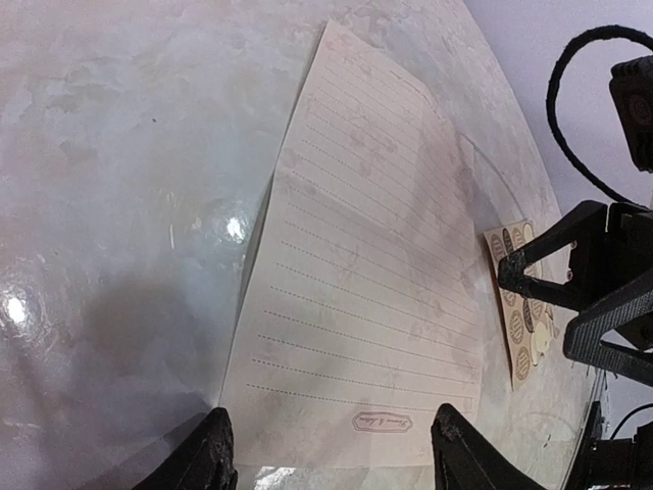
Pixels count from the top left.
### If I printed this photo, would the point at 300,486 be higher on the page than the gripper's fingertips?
No.

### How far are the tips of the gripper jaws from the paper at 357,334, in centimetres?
4.8 cm.

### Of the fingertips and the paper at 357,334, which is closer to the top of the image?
The paper at 357,334.

